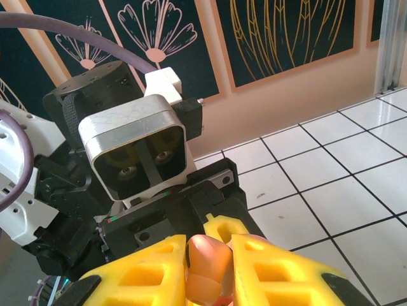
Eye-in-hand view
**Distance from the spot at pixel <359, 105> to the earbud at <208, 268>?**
66.6 centimeters

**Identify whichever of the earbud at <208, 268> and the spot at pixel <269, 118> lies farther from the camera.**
The spot at pixel <269, 118>

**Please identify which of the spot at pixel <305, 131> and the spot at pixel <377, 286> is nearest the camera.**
The spot at pixel <377, 286>

